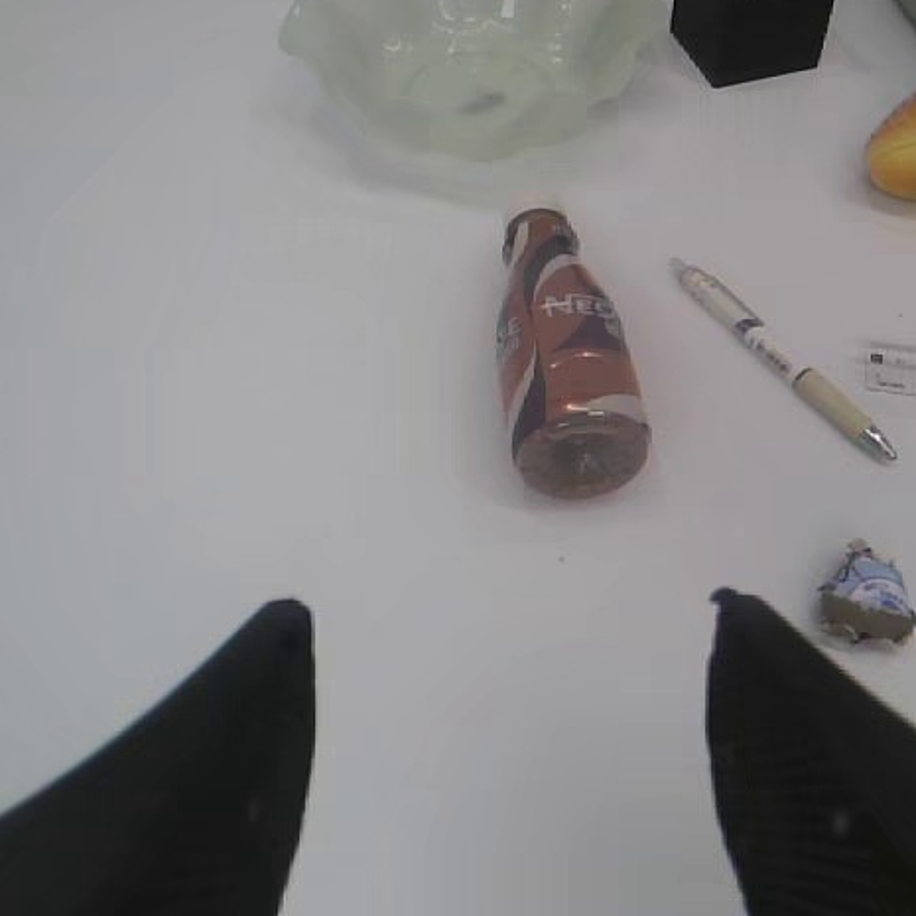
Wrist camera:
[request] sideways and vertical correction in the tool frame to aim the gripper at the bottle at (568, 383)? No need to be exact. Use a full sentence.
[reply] In the gripper's frame, pointing the fingers straight at the bottle at (568, 383) calls for a shift of 2 centimetres to the right and 5 centimetres down.
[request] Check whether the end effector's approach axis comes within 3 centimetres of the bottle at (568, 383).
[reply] no
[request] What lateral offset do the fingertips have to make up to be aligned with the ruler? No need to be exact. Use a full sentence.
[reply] Laterally, the ruler lies away from the gripper tips by 18 centimetres to the right.
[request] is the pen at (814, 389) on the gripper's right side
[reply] yes
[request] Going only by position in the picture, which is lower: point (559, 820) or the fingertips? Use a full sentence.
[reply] Point (559, 820) is lower in the picture.
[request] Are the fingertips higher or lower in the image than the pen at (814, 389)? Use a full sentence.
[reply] In the image, the fingertips appear lower than the pen at (814, 389).
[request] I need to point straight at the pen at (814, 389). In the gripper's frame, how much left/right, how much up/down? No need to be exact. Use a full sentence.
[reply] In the tool frame, pointing the fingers straight at the pen at (814, 389) calls for a shift of 14 centimetres to the right and 7 centimetres down.
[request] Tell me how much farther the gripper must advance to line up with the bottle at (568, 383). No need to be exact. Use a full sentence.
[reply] Depth-wise, along the approach, the bottle at (568, 383) lies in front of the fingers by 26 centimetres.
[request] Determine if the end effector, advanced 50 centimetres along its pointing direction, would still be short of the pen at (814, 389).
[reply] no
